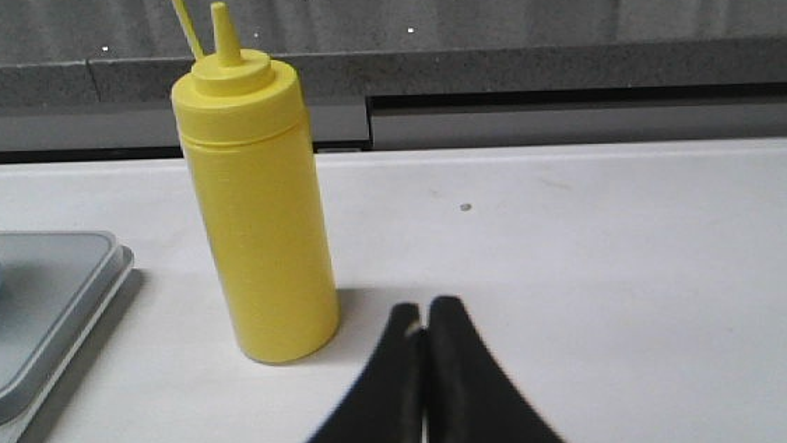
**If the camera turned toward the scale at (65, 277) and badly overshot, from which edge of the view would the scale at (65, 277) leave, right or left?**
Right.

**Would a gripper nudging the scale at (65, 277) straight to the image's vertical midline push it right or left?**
Right.

